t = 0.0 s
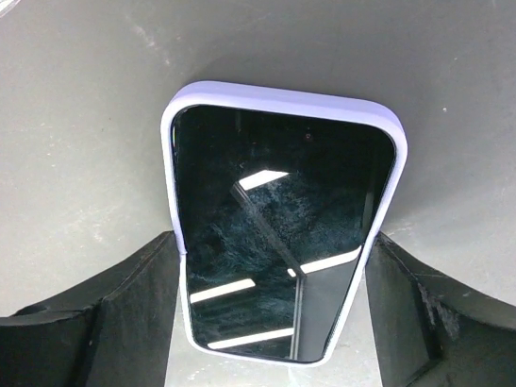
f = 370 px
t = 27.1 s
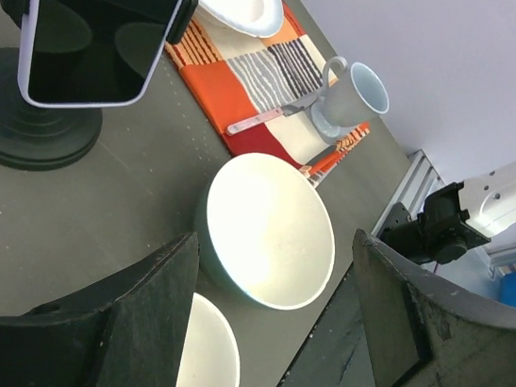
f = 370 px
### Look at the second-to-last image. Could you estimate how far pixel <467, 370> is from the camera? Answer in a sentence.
The camera is 0.066 m from pixel <467, 370>.

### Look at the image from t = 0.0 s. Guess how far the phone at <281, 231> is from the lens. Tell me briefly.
Estimated at 0.135 m.

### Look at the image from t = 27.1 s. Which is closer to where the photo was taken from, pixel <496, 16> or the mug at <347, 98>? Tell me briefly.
the mug at <347, 98>

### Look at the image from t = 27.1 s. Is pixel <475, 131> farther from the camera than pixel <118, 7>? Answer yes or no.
Yes.

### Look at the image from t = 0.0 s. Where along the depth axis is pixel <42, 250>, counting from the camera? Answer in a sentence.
I'd say 0.180 m.

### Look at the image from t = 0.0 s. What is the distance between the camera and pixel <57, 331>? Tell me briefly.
0.064 m or so.

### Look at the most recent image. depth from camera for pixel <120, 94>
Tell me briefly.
Roughly 0.262 m.

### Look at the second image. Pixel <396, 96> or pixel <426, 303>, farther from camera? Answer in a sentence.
The farther one is pixel <396, 96>.

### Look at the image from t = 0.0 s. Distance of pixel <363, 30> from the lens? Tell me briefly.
Estimated at 0.099 m.

